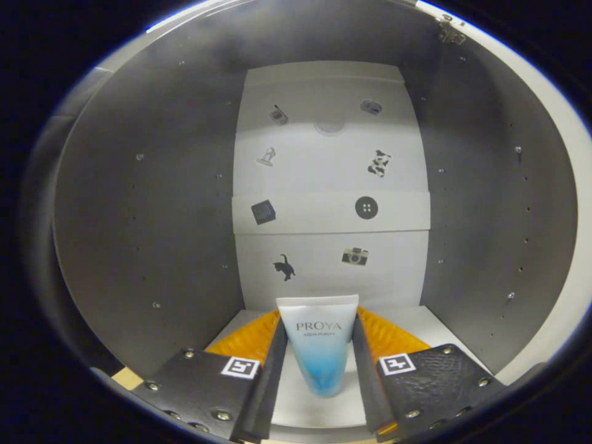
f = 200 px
Q1. Camera distance of the point at [254, 251]? Roughly is fine. Spell it out.
A1. thirty-four centimetres

Q2. What's the camera depth reading for the point at [398, 333]? Roughly is fine. Spell it out.
A2. eight centimetres

Q3. camera to the point at [452, 187] distance pls
Roughly is fine. Spell it out.
A3. twenty-two centimetres

Q4. Which has the lower depth value, the point at [439, 225] or the point at [399, 177]?
A4. the point at [439, 225]

